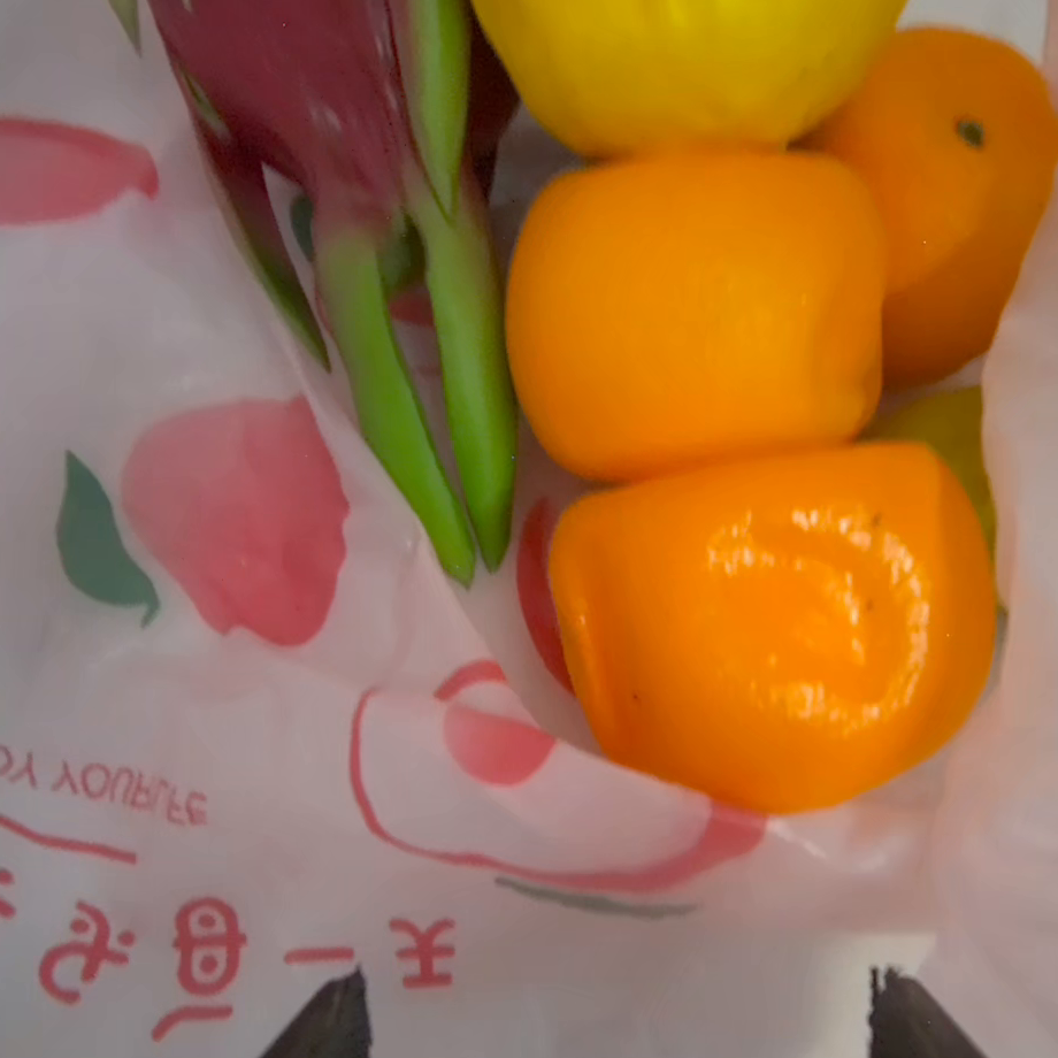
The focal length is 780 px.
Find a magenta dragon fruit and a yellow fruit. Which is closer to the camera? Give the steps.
Magenta dragon fruit: pixel (293, 71), depth ≈ 13.1 cm
Yellow fruit: pixel (673, 24), depth ≈ 10.2 cm
Comparison: 10.2 < 13.1
Closer to the camera: yellow fruit
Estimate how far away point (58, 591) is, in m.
0.14
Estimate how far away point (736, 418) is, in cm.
11.7
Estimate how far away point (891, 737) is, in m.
0.11
